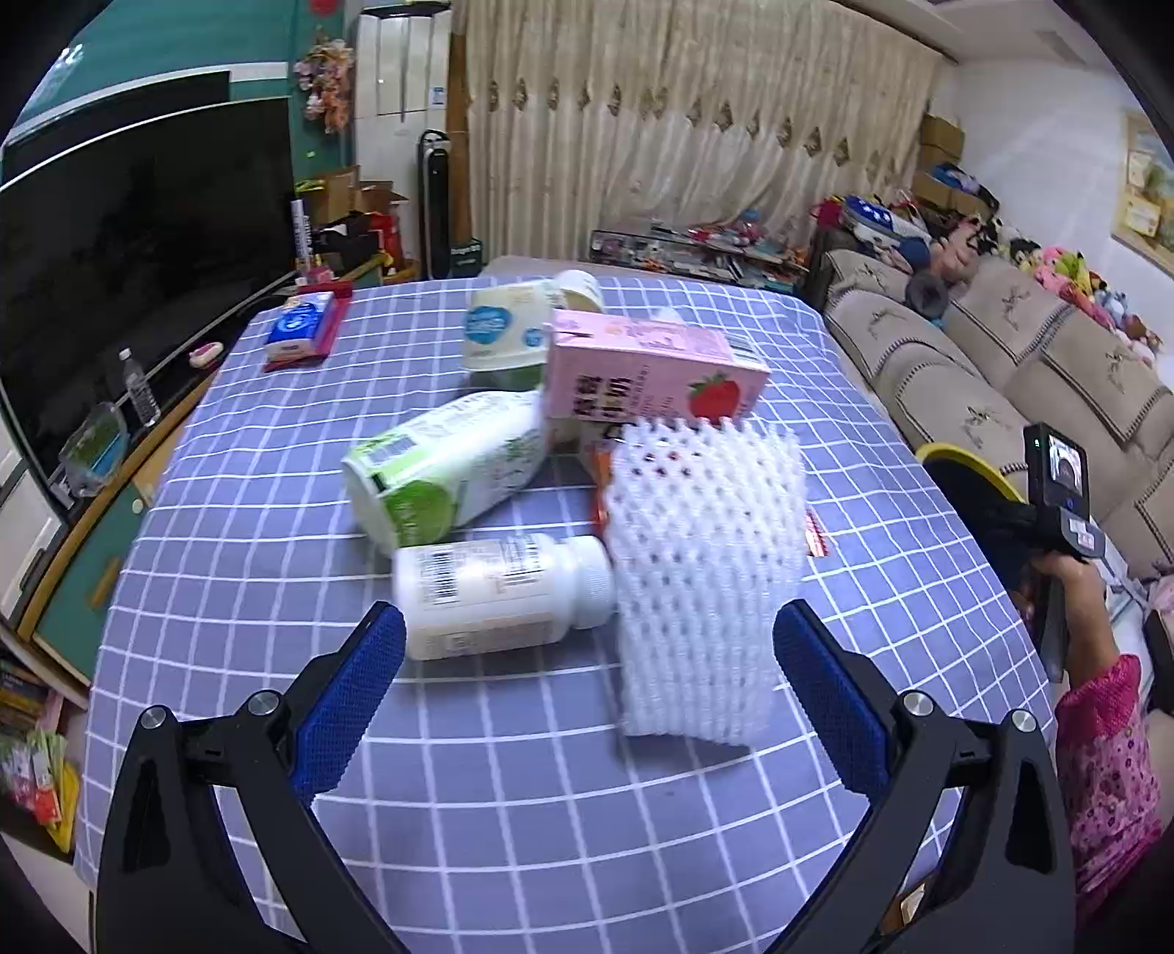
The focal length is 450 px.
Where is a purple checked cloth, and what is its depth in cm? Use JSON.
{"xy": [514, 771], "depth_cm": 14.7}
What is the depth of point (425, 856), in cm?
11.7
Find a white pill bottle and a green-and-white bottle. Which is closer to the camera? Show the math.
White pill bottle: pixel (500, 591), depth: about 16.0 cm
Green-and-white bottle: pixel (448, 467), depth: about 19.7 cm
Depths: 16.0 < 19.7
Closer to the camera: white pill bottle
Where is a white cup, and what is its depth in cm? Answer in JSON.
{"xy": [507, 335], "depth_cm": 27.1}
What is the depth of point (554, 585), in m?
0.165
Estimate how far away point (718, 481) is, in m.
0.182
